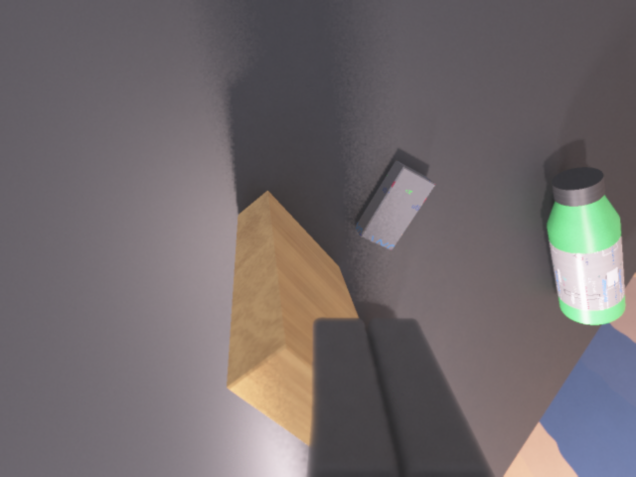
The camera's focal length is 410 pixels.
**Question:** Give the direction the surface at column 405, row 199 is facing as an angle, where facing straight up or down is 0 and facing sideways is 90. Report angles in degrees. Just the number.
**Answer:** 0

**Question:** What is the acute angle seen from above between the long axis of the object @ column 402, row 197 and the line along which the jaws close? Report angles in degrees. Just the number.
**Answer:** 62

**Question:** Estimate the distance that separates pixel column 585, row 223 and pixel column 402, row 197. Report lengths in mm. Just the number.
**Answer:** 126

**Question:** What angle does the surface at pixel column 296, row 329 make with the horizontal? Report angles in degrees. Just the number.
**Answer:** 90

